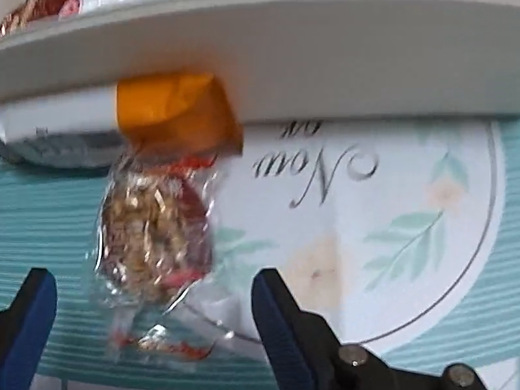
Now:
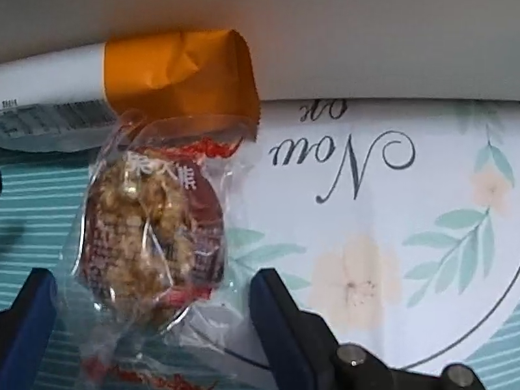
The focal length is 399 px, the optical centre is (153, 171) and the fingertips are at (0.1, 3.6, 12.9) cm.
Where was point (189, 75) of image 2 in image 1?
[182, 111]
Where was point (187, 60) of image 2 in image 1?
[180, 100]
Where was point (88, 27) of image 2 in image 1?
[101, 72]
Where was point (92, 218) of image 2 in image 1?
[107, 225]
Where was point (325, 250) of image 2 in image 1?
[295, 245]
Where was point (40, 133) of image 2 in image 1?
[66, 153]
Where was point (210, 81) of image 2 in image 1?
[198, 114]
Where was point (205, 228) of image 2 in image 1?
[193, 224]
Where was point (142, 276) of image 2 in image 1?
[147, 264]
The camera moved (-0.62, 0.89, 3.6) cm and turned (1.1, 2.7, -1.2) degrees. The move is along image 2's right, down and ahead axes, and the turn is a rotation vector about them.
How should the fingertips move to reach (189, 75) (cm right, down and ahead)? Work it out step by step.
Same point in image 1: (182, 111)
Lens distortion: small
Corrected for the turn = (182, 111) rotated by (-1.1, -2.7, 1.2) degrees = (164, 119)
Shift in y = 119 - 75 = 44 px
Pixels from centre = 119 - 171 = -52 px
Depth = (focal length × move down - pixels from centre × move ahead) / shift = (399 × 0.89 - (-52) × 3.6) / 44 = (355.11 - (-187.2)) / 44 = 542.31 / 44 = 12.3 cm
Right of the camera = (x - centre x) × depth / focal length = (189 - 153) × 12.3 / 399 = 1.1 cm
Down from the camera = (y - centre y) × depth / focal length = (75 - 171) × 12.3 / 399 = -3.0 cm
From the fingertips = (right, down, depth) - fingertips = (1.1, -3.0, 12.3) - (0.1, 3.6, 12.9) = (1.0, -6.6, -0.6) cm
Between the fingers? no
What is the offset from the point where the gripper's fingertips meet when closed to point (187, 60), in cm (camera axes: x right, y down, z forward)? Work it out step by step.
Same point in image 1: (180, 100)
Lens distortion: small
Corrected for the turn = (180, 100) rotated by (-1.1, -2.7, 1.2) degrees = (162, 108)
Shift in y = 108 - 60 = 48 px
Pixels from centre = 108 - 171 = -63 px
Depth = (focal length × move down - pixels from centre × move ahead) / shift = (399 × 0.89 - (-63) × 3.6) / 48 = (355.11 - (-226.8)) / 48 = 581.91 / 48 = 12.1 cm
Right of the camera ≈ 1.1 cm
Down from the camera ≈ -3.5 cm
From the fingertips = (right, down, depth) - fingertips = (1.1, -3.5, 12.1) - (0.1, 3.6, 12.9) = (1.0, -7.1, -0.8) cm
Between the fingers? no
